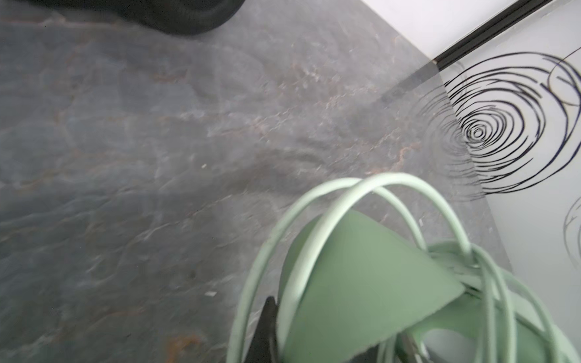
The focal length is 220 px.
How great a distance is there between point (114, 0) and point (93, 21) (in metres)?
0.030

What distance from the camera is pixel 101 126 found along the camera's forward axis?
0.375 ft

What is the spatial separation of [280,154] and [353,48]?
0.238 m

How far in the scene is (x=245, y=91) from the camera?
0.593ft

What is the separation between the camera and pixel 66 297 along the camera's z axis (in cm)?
9.0

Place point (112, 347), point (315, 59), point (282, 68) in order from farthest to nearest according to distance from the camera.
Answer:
point (315, 59) > point (282, 68) > point (112, 347)

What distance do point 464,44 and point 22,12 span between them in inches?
31.46

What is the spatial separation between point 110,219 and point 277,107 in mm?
145

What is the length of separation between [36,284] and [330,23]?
0.362 metres

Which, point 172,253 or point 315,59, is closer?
point 172,253

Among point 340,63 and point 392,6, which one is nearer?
point 340,63

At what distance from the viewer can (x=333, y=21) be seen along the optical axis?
31.4 cm

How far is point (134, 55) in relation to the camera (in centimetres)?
13.5

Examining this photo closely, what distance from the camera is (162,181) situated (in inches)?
4.91

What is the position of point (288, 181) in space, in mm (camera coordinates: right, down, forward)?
(-2, 0, 181)

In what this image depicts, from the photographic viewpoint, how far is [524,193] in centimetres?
50.4

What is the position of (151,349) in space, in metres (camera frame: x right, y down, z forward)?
(-0.066, 0.074, 0.102)

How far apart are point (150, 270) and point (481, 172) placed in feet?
2.340

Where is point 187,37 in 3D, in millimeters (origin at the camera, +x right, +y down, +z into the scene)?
(-78, -102, 163)

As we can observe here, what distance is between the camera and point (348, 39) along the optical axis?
326 millimetres

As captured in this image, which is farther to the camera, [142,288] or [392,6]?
[392,6]

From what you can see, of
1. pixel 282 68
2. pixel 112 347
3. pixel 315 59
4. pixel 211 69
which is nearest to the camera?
pixel 112 347

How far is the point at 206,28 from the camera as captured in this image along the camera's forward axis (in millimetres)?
147
